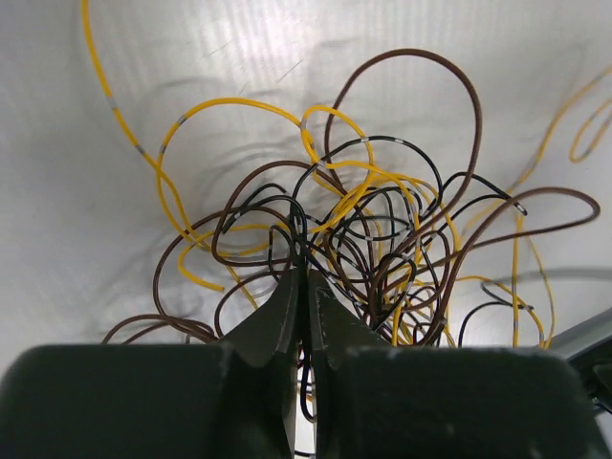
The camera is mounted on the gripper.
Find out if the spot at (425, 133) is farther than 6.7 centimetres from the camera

Yep

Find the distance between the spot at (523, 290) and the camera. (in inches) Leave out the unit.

9.6

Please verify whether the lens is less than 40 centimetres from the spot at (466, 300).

Yep

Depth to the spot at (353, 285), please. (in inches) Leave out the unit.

7.1

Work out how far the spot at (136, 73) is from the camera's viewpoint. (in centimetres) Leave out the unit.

11.1

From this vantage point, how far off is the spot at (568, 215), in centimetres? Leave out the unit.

22.1

